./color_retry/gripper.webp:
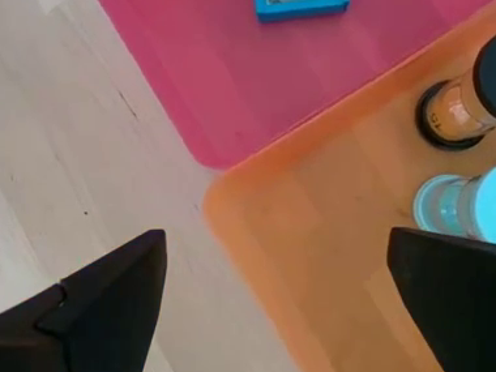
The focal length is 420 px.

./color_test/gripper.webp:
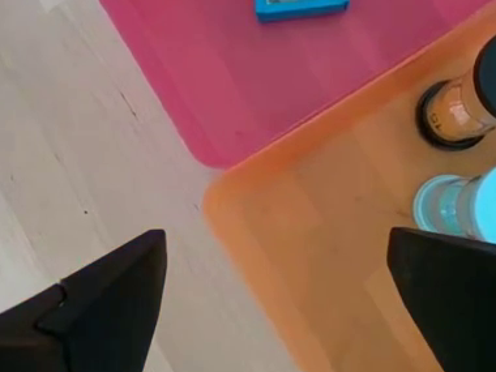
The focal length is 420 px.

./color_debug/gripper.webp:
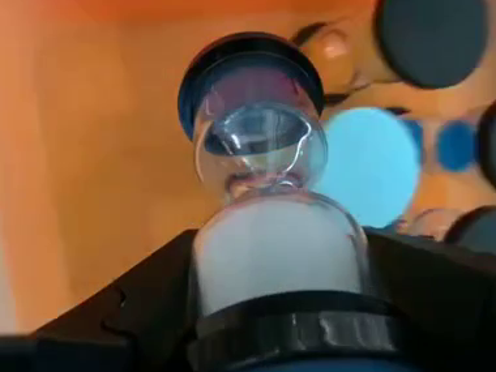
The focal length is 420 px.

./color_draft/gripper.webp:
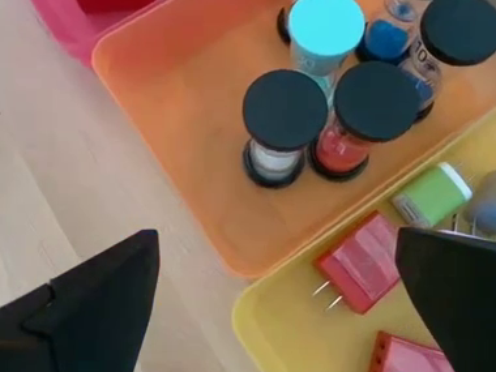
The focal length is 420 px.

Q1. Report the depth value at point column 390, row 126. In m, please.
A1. About 0.227 metres

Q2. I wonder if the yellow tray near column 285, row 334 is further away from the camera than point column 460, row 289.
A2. Yes

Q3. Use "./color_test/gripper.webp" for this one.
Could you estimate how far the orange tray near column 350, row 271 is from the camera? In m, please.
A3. About 0.284 metres

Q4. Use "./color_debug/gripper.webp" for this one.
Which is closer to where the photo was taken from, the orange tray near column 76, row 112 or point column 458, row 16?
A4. Point column 458, row 16

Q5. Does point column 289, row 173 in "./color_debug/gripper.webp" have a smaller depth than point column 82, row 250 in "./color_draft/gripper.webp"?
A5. Yes

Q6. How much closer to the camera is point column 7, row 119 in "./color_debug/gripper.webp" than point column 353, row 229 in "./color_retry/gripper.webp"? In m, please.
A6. 0.081 metres

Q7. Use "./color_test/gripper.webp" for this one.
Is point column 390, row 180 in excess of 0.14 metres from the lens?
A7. Yes

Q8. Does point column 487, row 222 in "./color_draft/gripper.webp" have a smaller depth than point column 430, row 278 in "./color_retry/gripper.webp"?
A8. No

